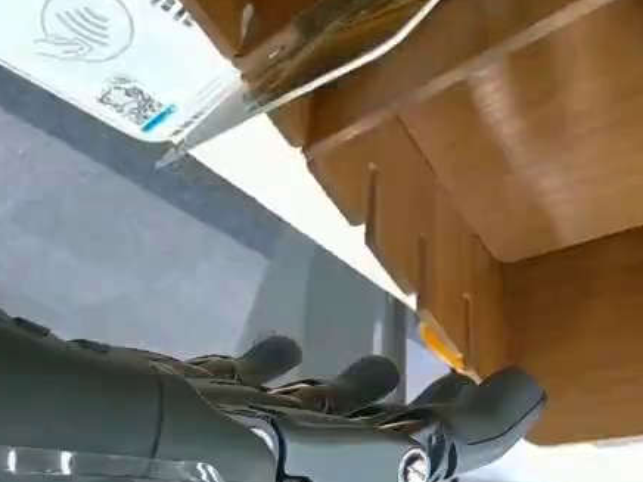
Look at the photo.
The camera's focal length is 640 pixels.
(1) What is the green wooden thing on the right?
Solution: It's brown, not green; it looks like a box or shelf.
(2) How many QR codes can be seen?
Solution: There is one QR code.
(3) Point [449, 329] further away than point [356, 98]? True or false?
Solution: True
(4) Report the depth value at the box wall near [639, 145]. A rough figure will do. Use a full sentence.
Solution: The distance between the lens and the box wall near [639, 145] is 17 cm.
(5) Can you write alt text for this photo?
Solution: A dark robotic hand reaches beside a brown wooden structure, with a white printed card in the upper left.
